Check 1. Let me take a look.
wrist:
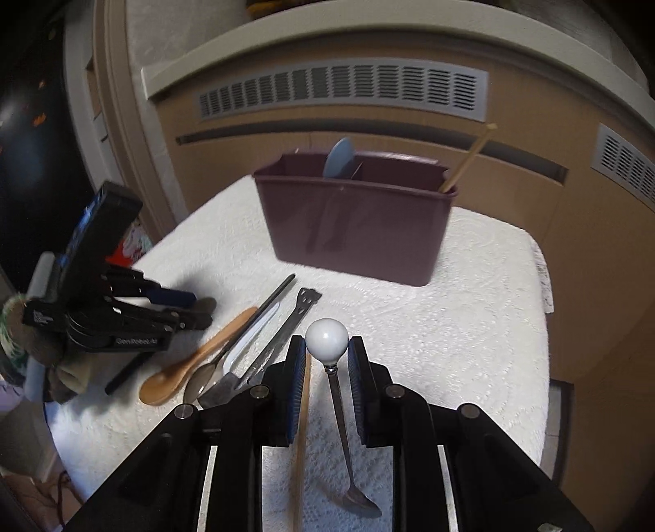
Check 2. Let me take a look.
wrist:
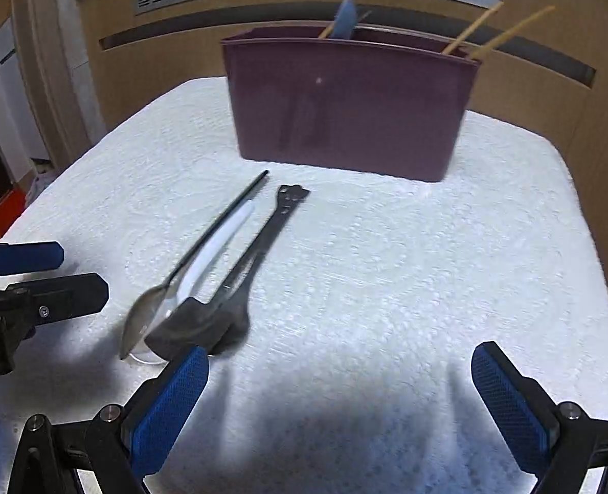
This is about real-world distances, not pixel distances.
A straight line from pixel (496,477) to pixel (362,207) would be 182 millimetres long.
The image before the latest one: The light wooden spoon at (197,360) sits 193 millimetres from the camera.
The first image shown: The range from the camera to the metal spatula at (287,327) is 221 millimetres.
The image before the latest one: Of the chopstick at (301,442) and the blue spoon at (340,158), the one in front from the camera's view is the chopstick.
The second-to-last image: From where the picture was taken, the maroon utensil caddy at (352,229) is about 221 millimetres away.
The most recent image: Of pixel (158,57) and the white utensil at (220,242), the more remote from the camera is pixel (158,57).
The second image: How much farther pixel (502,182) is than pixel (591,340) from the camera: 105 millimetres.
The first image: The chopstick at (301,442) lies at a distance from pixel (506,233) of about 366 millimetres.
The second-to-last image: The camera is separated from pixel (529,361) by 165 millimetres.
